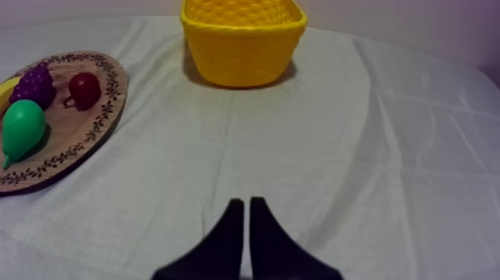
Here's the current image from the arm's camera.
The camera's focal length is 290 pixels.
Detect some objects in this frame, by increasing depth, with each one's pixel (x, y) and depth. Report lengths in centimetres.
- green toy pear: [24, 123]; 26.7 cm
- round wooden plate: [74, 135]; 31.5 cm
- purple toy grapes: [36, 86]; 31.8 cm
- red toy apple: [84, 88]; 33.7 cm
- yellow basket: [231, 42]; 34.8 cm
- white tablecloth: [382, 161]; 34.9 cm

